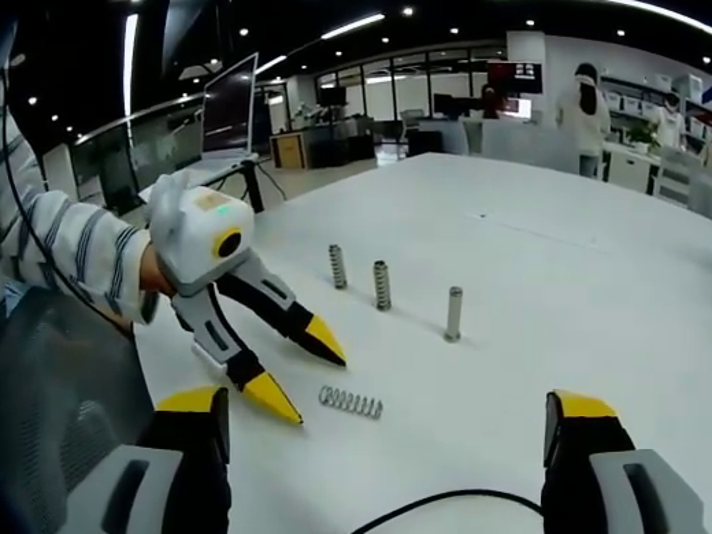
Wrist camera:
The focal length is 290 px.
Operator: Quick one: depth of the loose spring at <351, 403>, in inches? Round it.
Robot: Approx. 9 in
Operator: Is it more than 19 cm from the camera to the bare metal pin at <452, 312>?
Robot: Yes
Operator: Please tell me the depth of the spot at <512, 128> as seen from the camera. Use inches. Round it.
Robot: Approx. 39 in
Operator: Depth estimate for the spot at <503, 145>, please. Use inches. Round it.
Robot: Approx. 41 in
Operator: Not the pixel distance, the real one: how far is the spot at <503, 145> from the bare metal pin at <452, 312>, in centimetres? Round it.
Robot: Approx. 111 cm
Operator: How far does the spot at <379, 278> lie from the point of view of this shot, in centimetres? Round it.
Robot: Approx. 30 cm
